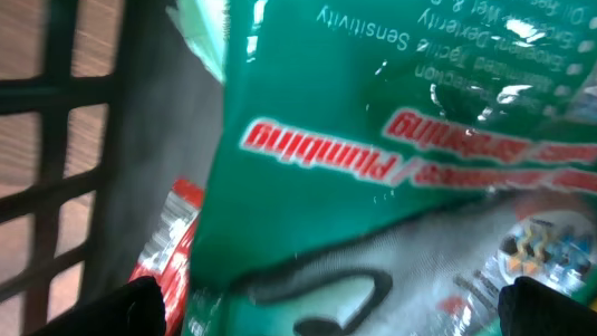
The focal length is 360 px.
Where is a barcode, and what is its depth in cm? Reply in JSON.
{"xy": [179, 212], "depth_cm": 14.8}
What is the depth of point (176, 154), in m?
0.14
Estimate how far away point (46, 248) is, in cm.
13.3
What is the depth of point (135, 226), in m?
0.16
